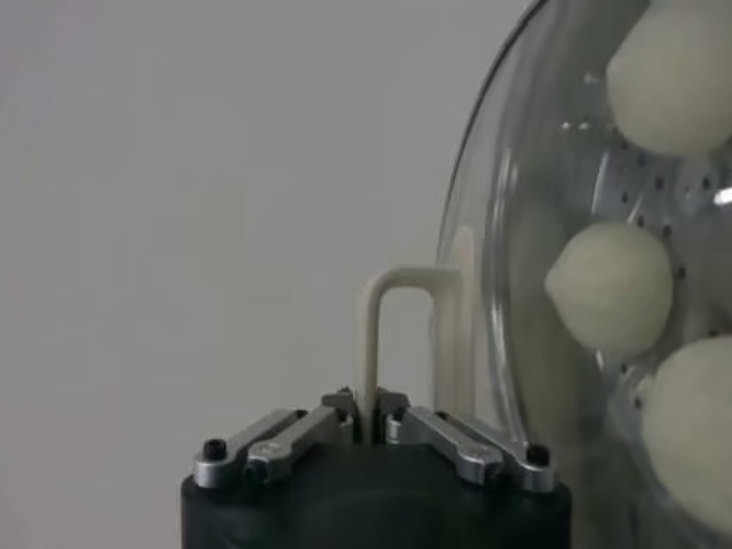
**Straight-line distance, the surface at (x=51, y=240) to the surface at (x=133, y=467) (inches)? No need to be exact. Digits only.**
9

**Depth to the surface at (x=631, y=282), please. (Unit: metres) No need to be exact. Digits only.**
0.25

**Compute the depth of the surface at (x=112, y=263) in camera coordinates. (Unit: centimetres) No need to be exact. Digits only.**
47

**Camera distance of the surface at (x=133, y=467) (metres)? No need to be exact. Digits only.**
0.45

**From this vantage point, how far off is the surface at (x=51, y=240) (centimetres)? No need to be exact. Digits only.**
46

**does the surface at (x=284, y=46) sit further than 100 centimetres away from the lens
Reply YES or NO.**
NO

